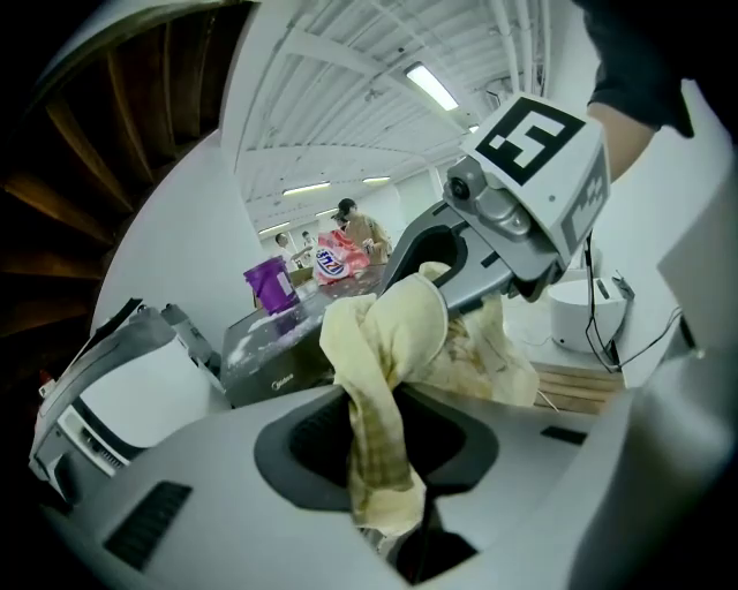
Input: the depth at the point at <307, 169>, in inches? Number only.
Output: 110.4
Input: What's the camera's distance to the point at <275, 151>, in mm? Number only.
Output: 1842
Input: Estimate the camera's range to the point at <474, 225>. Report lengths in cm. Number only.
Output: 10.2
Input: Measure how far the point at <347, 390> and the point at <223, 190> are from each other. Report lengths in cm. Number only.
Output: 194.3
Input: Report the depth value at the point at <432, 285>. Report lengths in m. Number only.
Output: 0.107
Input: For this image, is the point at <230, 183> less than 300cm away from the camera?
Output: yes
